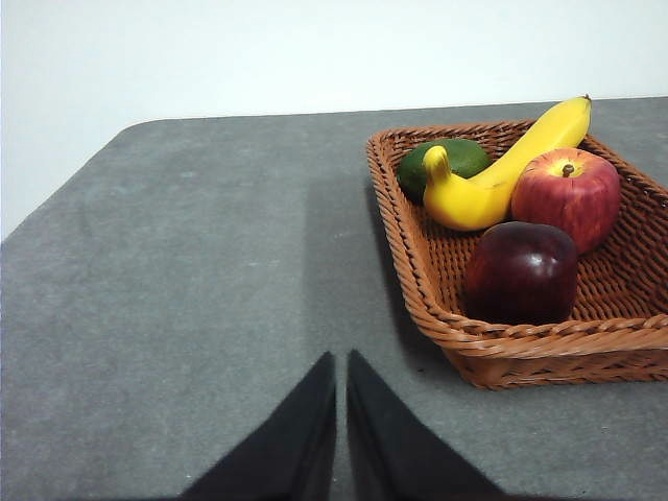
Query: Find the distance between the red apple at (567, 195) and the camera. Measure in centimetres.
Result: Approx. 30.9 centimetres
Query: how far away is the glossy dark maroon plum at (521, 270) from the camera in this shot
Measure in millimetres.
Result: Approx. 255 millimetres
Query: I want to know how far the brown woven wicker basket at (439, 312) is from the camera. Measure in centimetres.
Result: Approx. 22.0 centimetres
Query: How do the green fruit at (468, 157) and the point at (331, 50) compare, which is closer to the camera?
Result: The green fruit at (468, 157)
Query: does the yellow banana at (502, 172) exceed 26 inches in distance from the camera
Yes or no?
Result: No
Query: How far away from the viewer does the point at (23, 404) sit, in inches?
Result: Approx. 10.3 inches
